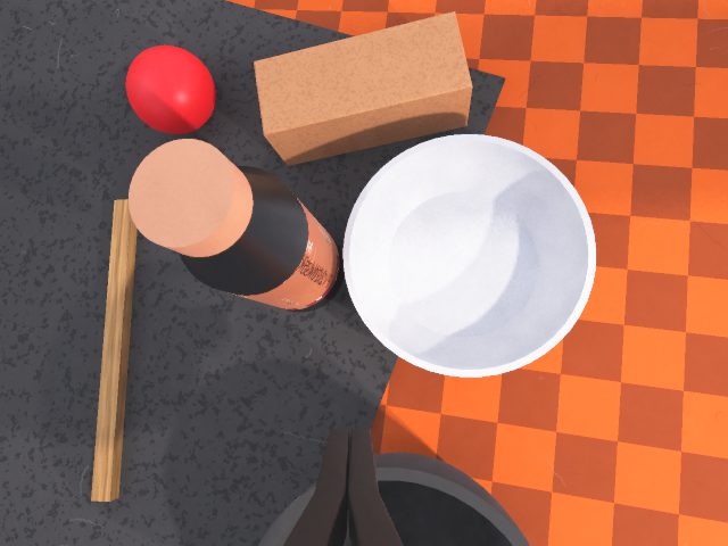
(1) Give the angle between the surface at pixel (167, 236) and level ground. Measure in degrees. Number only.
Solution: 0
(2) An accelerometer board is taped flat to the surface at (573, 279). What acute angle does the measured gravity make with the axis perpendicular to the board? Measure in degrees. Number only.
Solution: 71
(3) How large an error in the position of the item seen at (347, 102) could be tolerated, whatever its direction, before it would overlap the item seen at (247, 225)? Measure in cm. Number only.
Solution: 3.4
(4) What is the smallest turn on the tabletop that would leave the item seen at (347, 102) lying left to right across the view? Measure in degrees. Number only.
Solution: 10
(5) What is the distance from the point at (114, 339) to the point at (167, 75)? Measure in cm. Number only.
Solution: 13.3
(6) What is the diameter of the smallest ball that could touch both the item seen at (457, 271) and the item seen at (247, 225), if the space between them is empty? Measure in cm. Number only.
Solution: 0.5
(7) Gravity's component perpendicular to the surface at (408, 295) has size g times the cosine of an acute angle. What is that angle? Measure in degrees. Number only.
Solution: 0
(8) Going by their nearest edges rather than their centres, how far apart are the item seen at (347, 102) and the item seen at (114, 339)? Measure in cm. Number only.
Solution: 8.6
